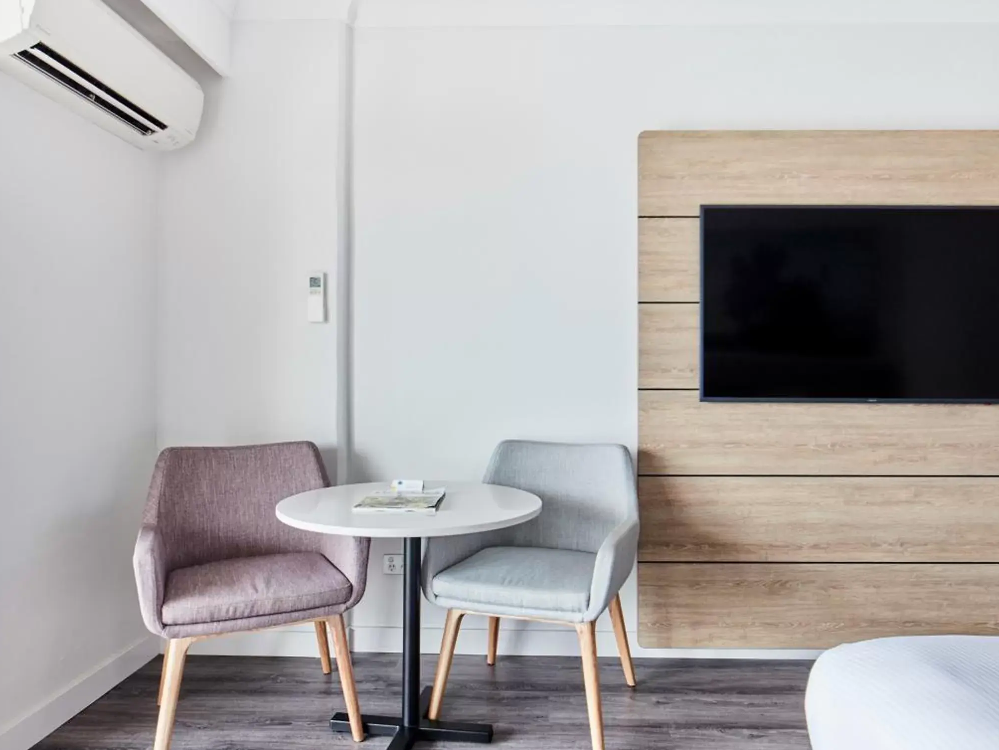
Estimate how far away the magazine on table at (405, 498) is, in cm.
205.5
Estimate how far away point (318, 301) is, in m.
2.611
